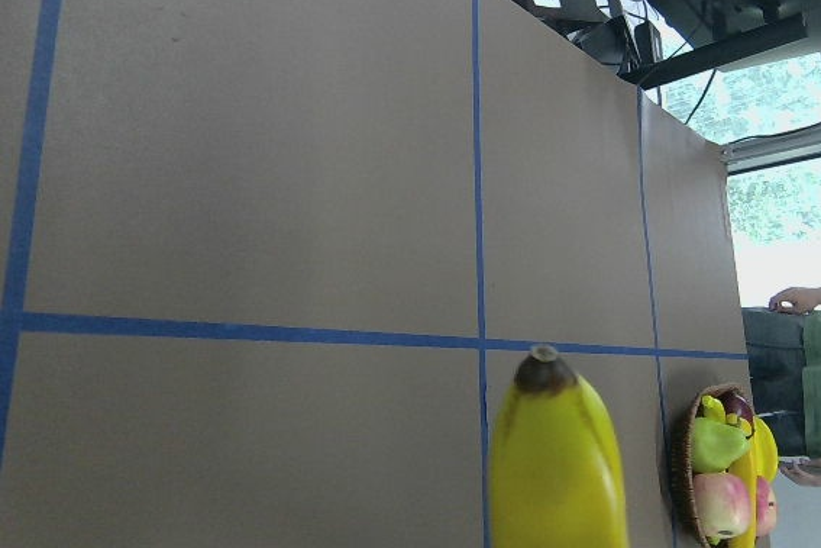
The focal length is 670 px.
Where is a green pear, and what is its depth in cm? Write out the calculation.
Pixel: (718, 442)
Edge pixels: (691, 445), (747, 445)
Apparent span = 747 − 691 = 56 px
Physical span ≈ 7.1 cm
Distance = focal length × physical span ÷ apparent span = 670 × 7.1 ÷ 56 = 84.9 cm
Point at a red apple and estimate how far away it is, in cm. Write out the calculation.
Pixel: (721, 496)
Edge pixels: (697, 508), (749, 501)
Apparent span = √((749 − 697)² + (508 − 501)²) = 52 px
Physical span ≈ 6.6 cm
Distance = focal length × physical span ÷ apparent span = 670 × 6.6 ÷ 52 = 85.0 cm
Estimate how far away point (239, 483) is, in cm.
42.4
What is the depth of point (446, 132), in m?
0.654
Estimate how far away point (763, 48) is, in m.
1.067
